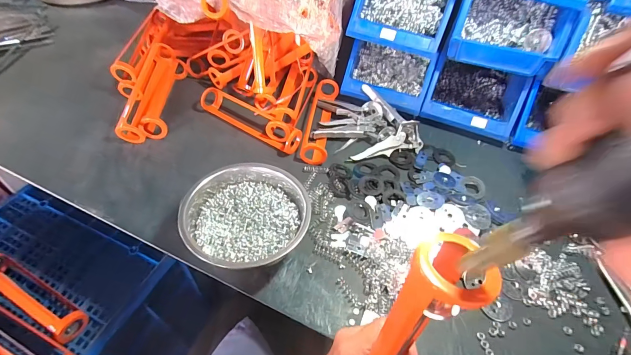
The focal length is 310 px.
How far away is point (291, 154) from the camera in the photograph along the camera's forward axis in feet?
2.163

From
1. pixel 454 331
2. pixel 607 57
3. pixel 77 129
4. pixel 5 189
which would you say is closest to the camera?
pixel 607 57

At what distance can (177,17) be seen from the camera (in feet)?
2.550

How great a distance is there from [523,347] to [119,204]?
25.94 inches

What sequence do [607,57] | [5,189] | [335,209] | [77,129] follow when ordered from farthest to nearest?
[5,189], [77,129], [335,209], [607,57]

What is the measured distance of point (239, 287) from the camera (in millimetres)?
459

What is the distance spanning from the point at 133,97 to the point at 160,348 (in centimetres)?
58.6

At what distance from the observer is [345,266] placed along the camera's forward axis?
488 millimetres

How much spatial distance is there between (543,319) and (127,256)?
779 mm

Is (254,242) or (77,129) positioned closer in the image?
(254,242)

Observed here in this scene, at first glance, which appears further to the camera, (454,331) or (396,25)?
(396,25)

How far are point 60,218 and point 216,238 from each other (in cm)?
51.7

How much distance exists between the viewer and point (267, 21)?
0.635 metres

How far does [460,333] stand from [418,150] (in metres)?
0.367

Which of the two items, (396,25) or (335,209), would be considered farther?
(396,25)

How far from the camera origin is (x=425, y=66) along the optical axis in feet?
2.444

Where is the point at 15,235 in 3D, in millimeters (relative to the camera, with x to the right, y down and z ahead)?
(-675, 131, 707)

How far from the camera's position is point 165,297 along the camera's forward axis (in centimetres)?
73.1

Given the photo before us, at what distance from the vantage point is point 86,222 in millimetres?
710

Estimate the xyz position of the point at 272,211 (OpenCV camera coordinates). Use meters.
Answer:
(-0.069, 0.054, 0.502)

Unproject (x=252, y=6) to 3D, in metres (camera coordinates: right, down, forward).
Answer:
(-0.125, -0.339, 0.624)

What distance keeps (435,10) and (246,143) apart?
1.609ft

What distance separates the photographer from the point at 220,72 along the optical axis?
0.756 m
